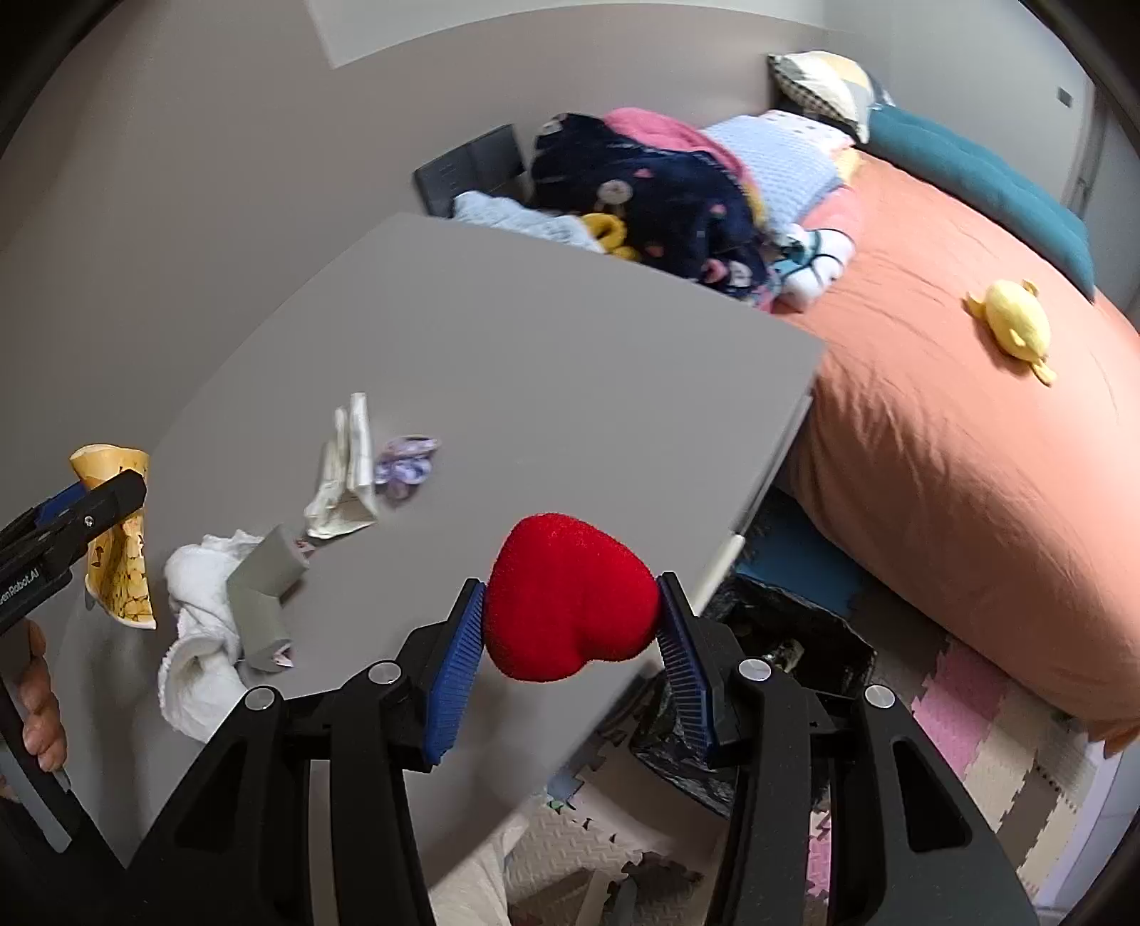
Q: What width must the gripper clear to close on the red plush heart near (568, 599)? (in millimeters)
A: Around 44 mm, I'd say.
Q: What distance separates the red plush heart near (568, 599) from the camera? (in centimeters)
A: Maybe 10.5 cm.
